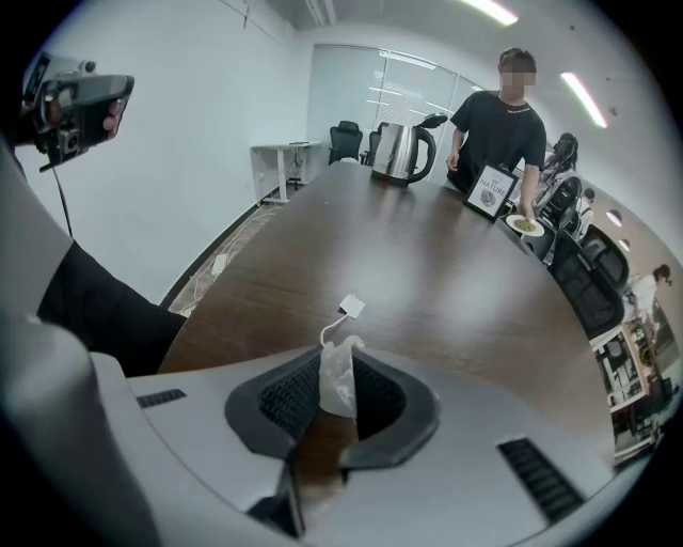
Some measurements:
Does this frame include the worktop?
yes
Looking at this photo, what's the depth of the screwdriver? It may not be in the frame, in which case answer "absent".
absent
